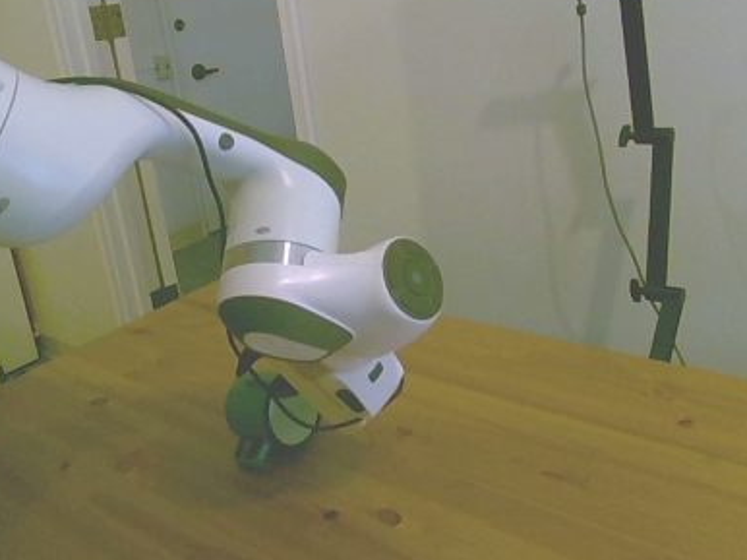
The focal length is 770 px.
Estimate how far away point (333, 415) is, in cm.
78.0
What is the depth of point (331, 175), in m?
0.656
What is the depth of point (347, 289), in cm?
59.3
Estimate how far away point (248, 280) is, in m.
0.590
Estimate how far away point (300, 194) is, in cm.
62.8
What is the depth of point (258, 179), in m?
0.635
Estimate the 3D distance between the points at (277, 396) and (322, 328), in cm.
27.8
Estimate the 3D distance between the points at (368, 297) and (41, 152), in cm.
26.2
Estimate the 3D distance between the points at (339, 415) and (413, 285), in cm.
23.7
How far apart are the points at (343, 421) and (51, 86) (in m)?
0.454
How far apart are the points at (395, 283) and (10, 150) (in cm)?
29.1
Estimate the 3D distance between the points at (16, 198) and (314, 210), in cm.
24.3
